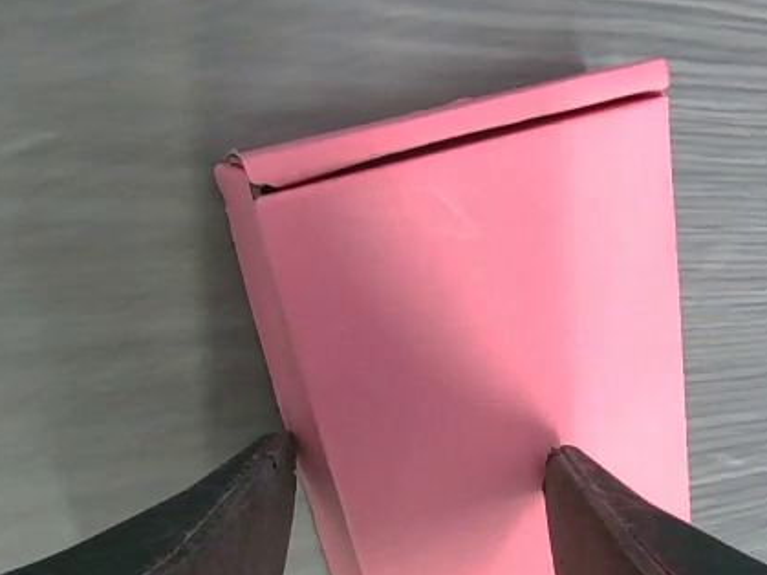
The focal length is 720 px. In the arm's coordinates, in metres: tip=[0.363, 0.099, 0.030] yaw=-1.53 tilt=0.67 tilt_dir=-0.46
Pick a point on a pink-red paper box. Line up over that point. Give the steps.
Pink-red paper box: at (458, 268)
Where the gripper would land: (417, 459)
Gap right in the image ~ 0.004 m
Gap up in the image ~ 0.041 m
Image right, in the arm's axes = (cos(yaw), sin(yaw)) = (cos(-1.53), sin(-1.53)) = (0.041, -0.999)
Image up, in the arm's axes = (-sin(yaw), cos(yaw)) = (0.999, 0.041)
Move = gap right * image right + gap up * image up = 0.004 * (0.041, -0.999) + 0.041 * (0.999, 0.041) = (0.041, -0.002) m
Target = tip + move = (0.363, 0.099) + (0.041, -0.002) = (0.404, 0.097) m
Distance to move = sqrt(0.041**2 + (-0.002)**2) = 0.041 m
Lined up before moving (within 0.02 m)? 0.041 >= 0.02, so no
